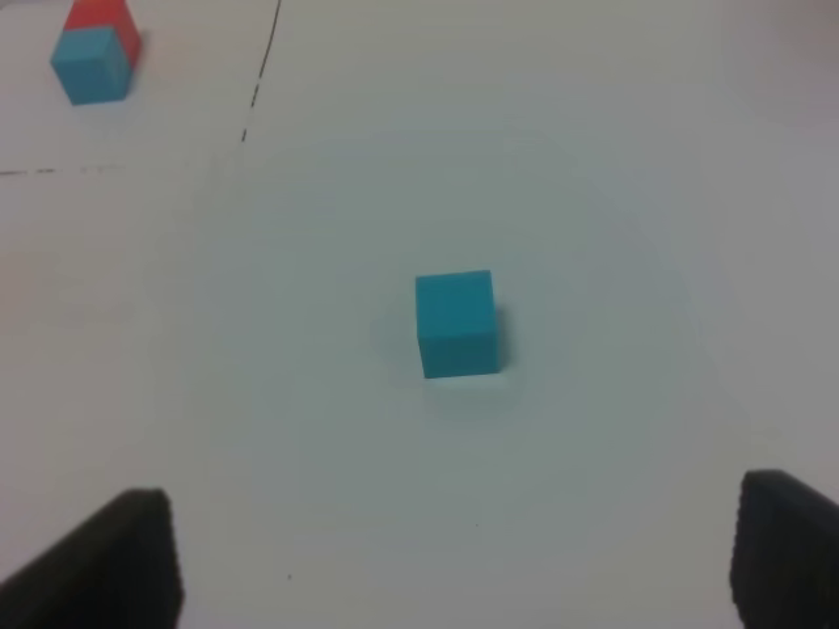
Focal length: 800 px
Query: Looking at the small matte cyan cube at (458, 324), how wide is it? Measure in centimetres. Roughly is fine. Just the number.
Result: 4
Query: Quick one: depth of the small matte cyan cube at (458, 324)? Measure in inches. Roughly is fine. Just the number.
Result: 16
